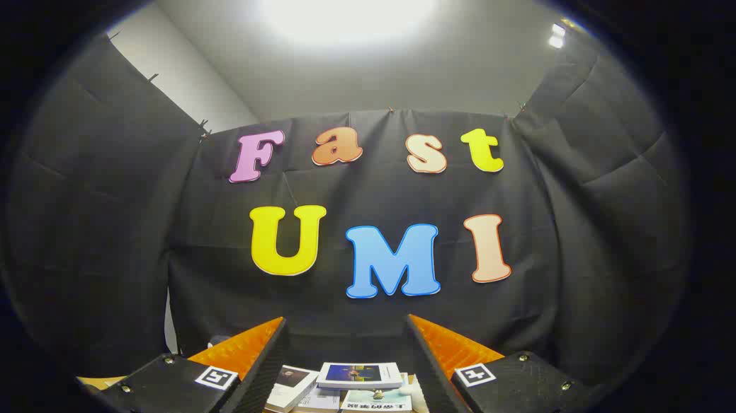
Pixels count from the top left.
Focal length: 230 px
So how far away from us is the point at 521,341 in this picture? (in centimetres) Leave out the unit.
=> 61.1
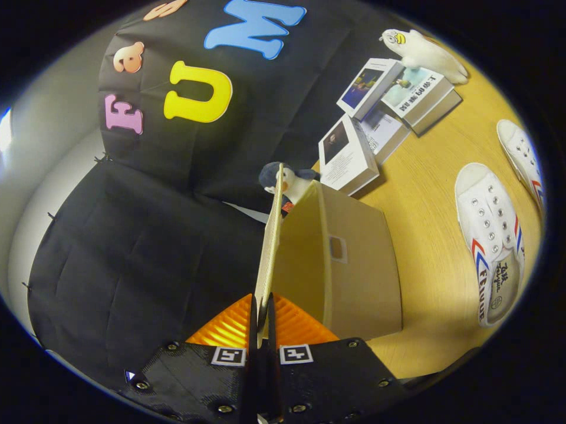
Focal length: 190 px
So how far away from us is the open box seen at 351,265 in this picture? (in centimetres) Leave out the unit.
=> 22.2
